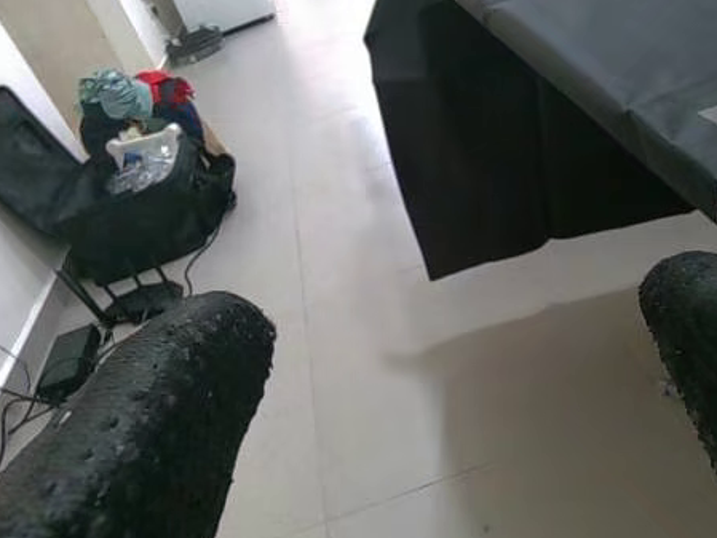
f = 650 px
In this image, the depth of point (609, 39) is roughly 29.3 centimetres.
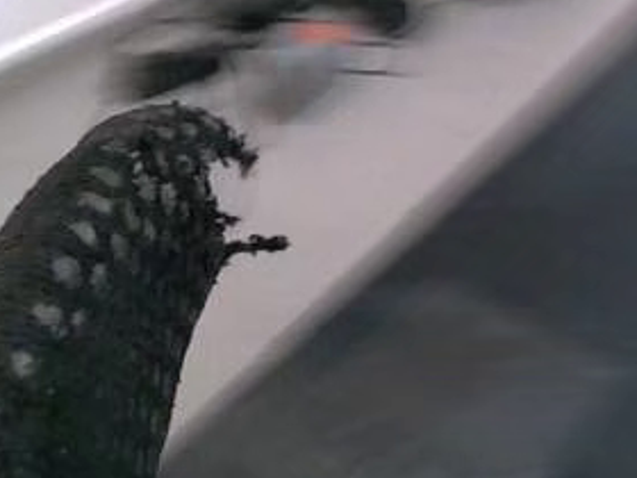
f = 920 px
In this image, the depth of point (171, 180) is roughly 8.7 centimetres.
